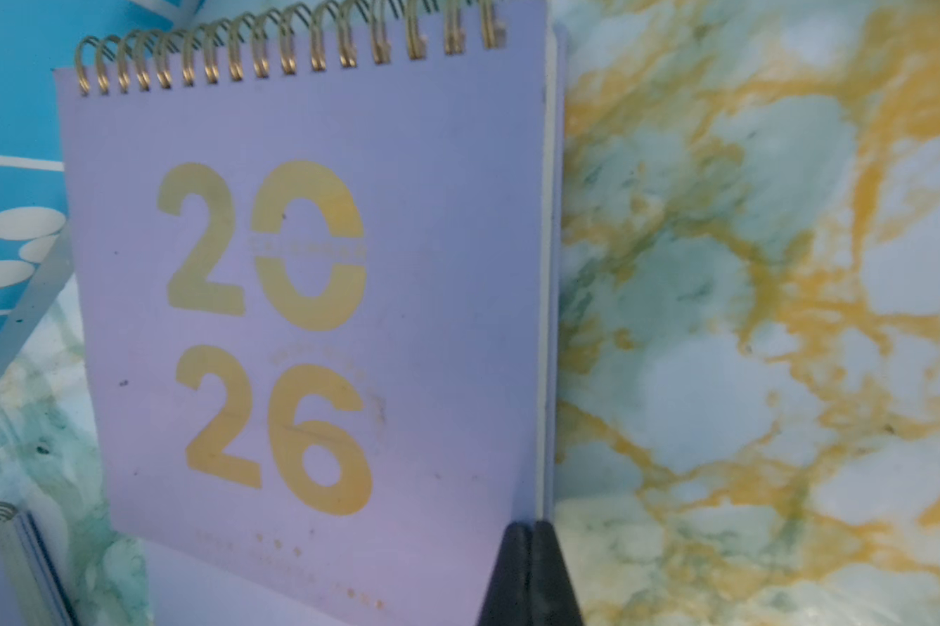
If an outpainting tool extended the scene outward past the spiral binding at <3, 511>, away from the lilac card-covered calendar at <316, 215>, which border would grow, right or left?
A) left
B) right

A

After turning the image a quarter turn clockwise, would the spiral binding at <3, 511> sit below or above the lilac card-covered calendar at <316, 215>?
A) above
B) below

A

